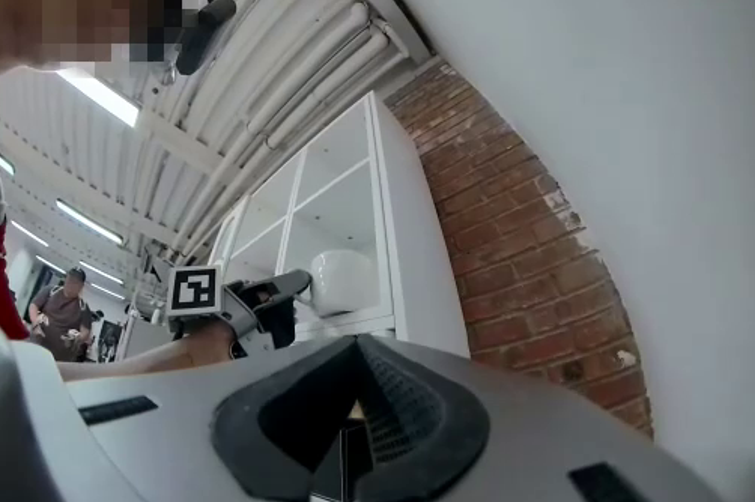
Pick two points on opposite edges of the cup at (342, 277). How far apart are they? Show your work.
True size ≈ 9.5 cm
Opposite edges: (341, 248), (345, 313)
Size in pixels = √((345 - 341)² + (313 - 248)²) = 65 px
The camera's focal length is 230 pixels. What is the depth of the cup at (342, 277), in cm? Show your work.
Distance from the camera = focal length · true size / size in pixels = 230 · 9.5 / 65 = 33.6 cm
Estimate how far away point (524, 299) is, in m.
0.40
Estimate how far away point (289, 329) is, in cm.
31.4
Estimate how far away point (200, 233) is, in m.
2.35
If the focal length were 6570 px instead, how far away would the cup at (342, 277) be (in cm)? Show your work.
Distance from the camera = focal length · true size / size in pixels = 6570 · 9.5 / 65 = 960.2 cm
